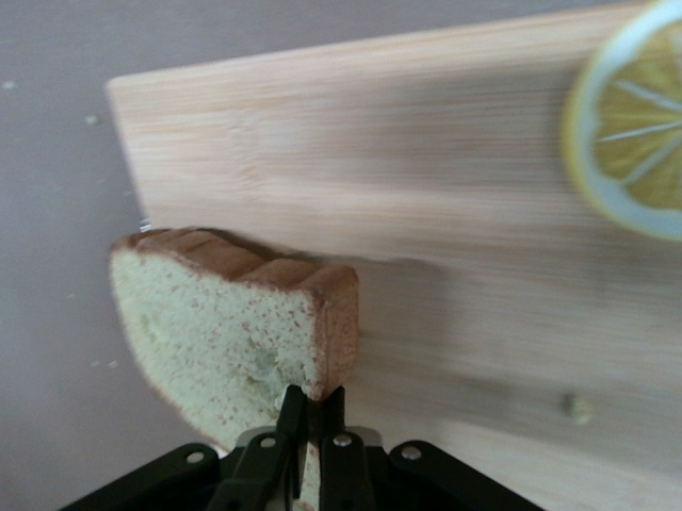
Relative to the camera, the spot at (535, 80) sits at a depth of 4.3 inches.
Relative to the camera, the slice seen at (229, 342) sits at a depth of 6.5 inches.
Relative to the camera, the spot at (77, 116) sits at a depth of 8.2 inches.
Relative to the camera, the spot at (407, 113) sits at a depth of 5.0 inches.
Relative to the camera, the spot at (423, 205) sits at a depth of 5.3 inches.
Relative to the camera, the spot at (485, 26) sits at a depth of 4.4 inches.
